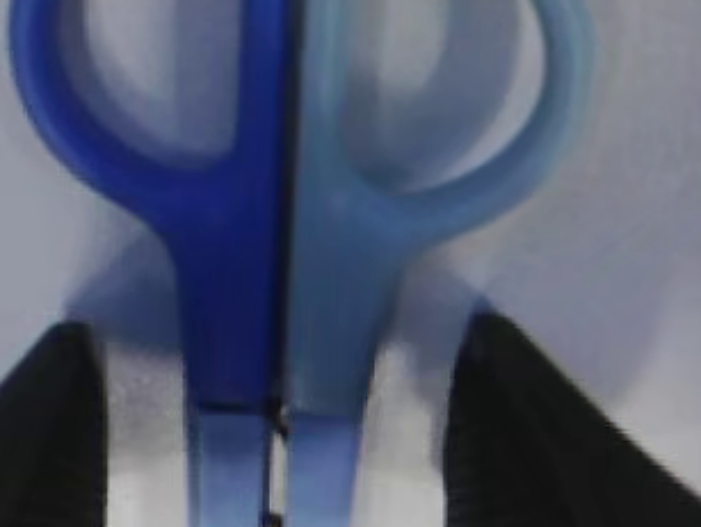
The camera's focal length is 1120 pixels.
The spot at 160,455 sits 12.6 centimetres from the camera.
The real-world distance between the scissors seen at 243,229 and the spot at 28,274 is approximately 2.5 centimetres.
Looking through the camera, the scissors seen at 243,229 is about 10.8 centimetres away.
